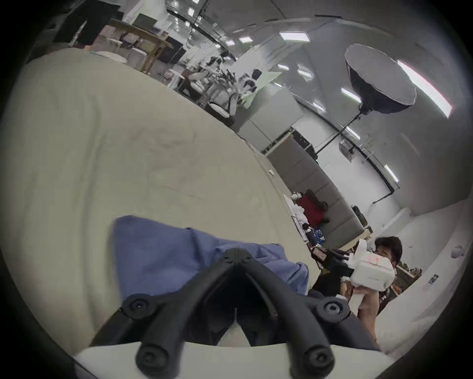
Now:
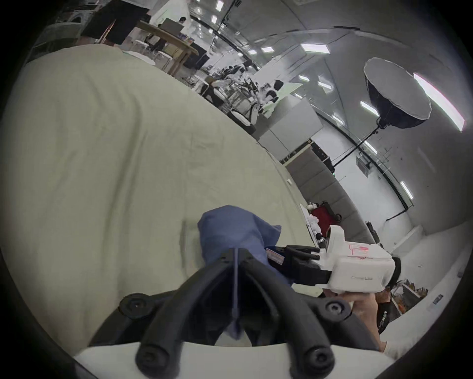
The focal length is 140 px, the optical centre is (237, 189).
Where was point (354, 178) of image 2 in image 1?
[338, 164]
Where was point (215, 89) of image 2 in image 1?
[192, 82]
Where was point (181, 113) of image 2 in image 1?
[148, 110]
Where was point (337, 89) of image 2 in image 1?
[317, 76]
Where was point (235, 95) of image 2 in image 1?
[213, 87]
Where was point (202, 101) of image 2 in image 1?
[174, 97]
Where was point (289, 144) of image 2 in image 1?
[270, 133]
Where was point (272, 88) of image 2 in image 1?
[250, 78]
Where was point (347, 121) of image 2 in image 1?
[328, 108]
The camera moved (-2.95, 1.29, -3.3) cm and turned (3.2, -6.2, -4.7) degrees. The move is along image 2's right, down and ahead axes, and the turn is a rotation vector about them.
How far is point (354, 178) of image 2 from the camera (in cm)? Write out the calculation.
Same point in image 1: (338, 164)
Lens distortion: too large to triangulate
Estimated depth: about 506.9 cm
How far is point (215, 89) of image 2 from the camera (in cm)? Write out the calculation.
Same point in image 1: (192, 82)
Lens distortion: too large to triangulate
Estimated depth: about 288.4 cm
